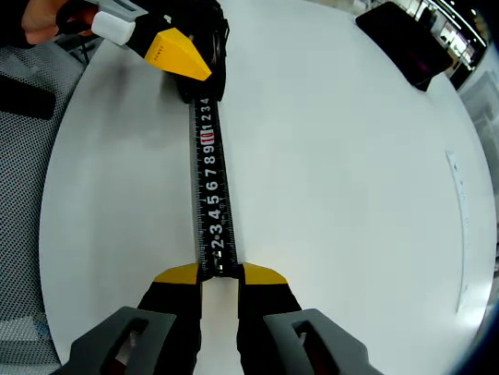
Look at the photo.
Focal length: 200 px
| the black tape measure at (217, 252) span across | 2.2 centimeters |
